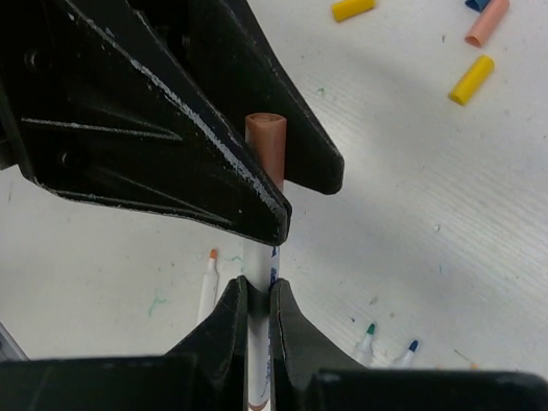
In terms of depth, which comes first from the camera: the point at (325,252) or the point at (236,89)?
The point at (236,89).
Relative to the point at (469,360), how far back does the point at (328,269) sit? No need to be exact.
~4 cm.
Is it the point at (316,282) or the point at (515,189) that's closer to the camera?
The point at (515,189).
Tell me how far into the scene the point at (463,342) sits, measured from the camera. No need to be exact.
~26 cm.
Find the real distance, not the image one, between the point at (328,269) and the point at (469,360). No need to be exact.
~11 cm.
